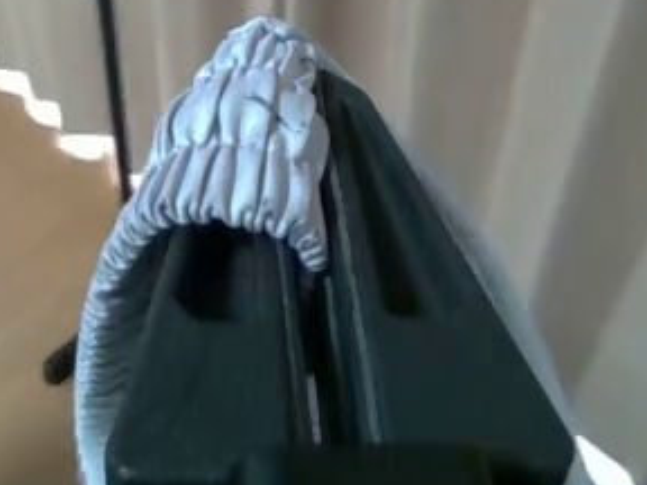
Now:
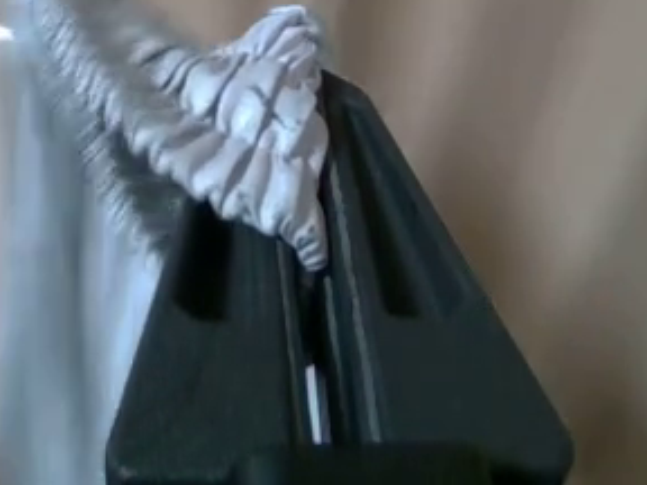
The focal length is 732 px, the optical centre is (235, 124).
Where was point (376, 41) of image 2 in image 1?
[356, 22]
